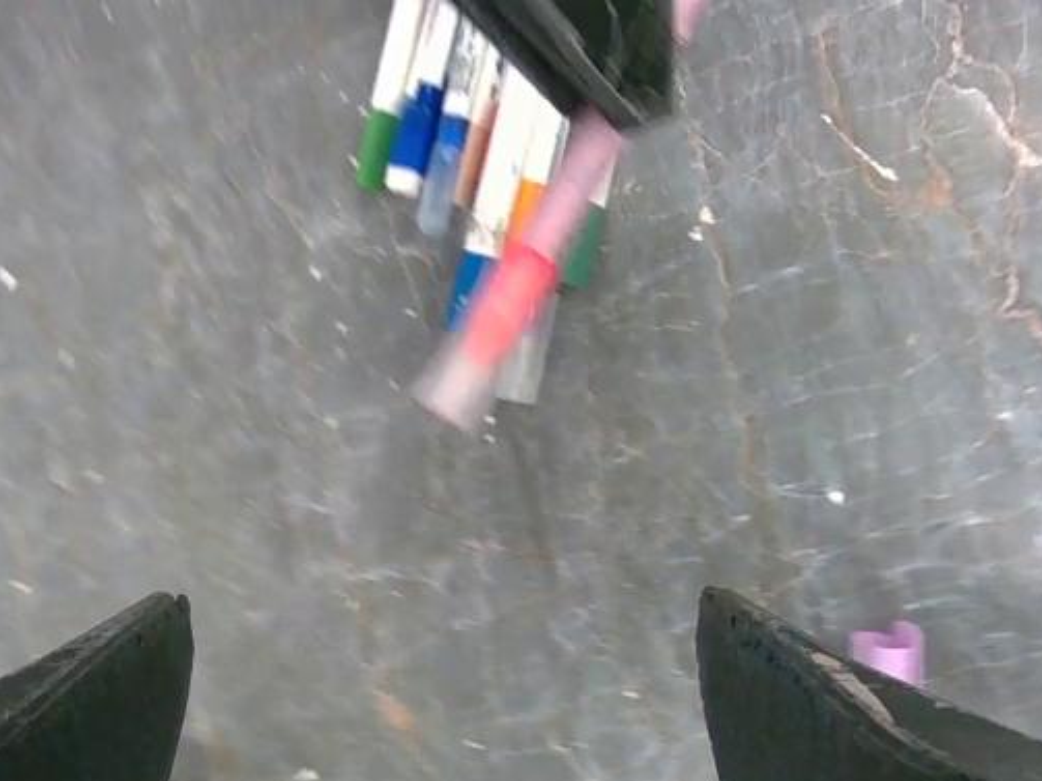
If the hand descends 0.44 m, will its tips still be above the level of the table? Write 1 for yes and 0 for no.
0.
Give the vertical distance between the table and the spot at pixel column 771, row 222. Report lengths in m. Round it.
~0.00 m.
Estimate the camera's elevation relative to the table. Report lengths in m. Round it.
~0.34 m.
